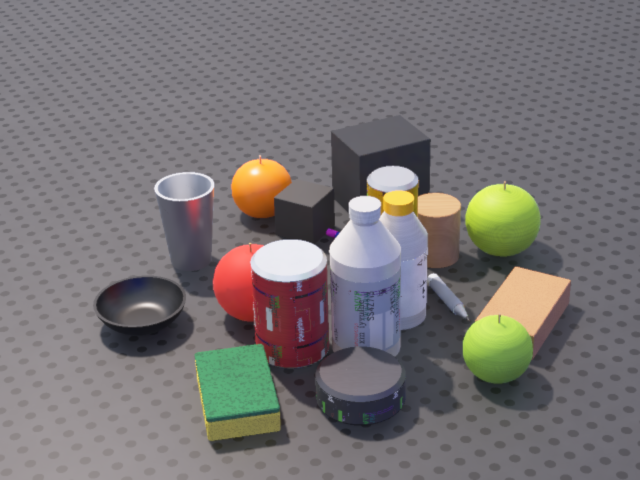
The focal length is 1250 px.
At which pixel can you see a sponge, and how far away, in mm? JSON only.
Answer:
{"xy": [237, 392], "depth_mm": 1163}

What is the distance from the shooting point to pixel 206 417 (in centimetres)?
113.4

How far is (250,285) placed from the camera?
1265 mm

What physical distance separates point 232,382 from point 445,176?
51.4 centimetres

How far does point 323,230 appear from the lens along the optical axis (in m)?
1.454

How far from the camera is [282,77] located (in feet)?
6.097

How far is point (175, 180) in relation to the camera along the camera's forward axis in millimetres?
1397

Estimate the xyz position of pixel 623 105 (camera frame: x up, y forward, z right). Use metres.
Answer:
(0.187, 1.743, 0.423)

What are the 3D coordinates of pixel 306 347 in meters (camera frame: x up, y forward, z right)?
(-0.105, 1.224, -0.013)

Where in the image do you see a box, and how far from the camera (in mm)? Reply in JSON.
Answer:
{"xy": [375, 153], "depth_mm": 1439}

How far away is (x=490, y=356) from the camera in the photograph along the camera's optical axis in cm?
117.5

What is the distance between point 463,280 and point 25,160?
24.79 inches

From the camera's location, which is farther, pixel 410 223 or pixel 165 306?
pixel 165 306

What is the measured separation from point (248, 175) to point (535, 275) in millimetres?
361

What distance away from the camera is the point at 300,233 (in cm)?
144.2

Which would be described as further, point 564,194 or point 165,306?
point 564,194

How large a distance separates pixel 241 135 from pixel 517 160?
1.222 ft

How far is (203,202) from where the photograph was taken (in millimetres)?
1356

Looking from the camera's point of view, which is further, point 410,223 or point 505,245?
point 505,245
